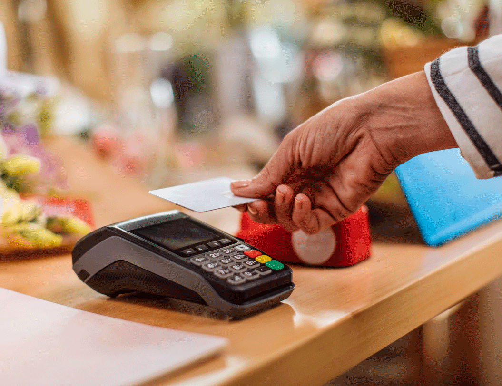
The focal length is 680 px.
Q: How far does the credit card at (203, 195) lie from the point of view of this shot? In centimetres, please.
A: 48.4 cm
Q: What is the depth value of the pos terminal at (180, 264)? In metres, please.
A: 0.434 m
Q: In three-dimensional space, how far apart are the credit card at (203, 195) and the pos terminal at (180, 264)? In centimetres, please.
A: 6.8 cm
